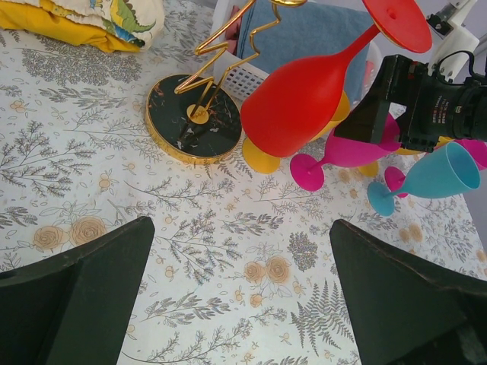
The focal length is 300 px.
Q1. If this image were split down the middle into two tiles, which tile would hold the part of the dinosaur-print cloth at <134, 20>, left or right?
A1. left

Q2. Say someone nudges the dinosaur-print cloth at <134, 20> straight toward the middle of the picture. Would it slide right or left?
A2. right

